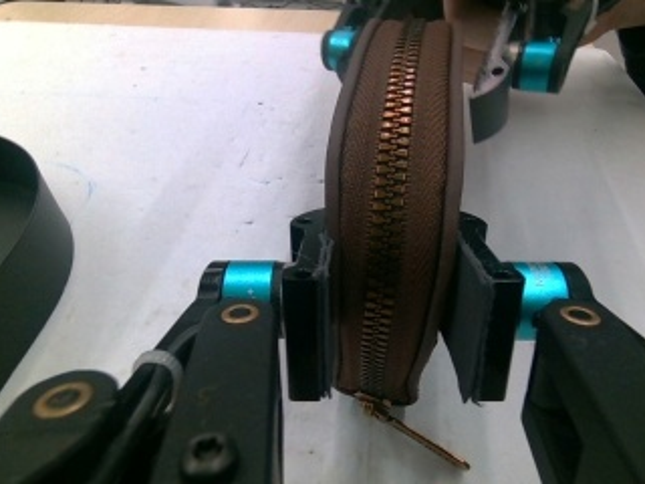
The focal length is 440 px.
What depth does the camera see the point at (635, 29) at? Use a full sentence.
The point at (635, 29) lies at roughly 264 millimetres from the camera.

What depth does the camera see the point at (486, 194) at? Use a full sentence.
The point at (486, 194) lies at roughly 204 millimetres from the camera.

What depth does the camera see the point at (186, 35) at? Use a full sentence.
The point at (186, 35) lies at roughly 353 millimetres from the camera.

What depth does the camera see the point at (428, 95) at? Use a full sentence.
The point at (428, 95) lies at roughly 87 millimetres from the camera.

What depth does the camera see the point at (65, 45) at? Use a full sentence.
The point at (65, 45) lies at roughly 344 millimetres from the camera.

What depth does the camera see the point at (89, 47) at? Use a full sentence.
The point at (89, 47) lies at roughly 339 millimetres from the camera.

